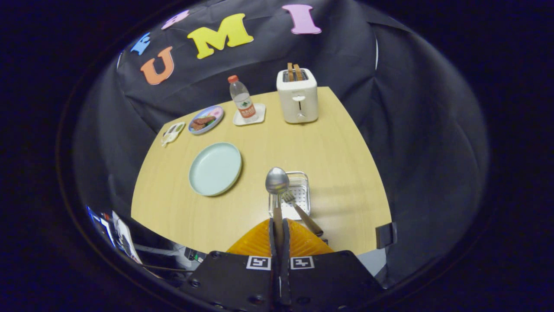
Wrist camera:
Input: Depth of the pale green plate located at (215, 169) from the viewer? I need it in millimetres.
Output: around 429mm
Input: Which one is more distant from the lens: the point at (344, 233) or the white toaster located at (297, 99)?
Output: the white toaster located at (297, 99)
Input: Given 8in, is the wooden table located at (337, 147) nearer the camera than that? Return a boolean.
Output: false
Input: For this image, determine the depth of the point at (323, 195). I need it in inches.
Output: around 12.7in
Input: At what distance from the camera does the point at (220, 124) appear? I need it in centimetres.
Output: around 58.3cm
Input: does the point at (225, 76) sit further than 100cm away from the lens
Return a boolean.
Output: false
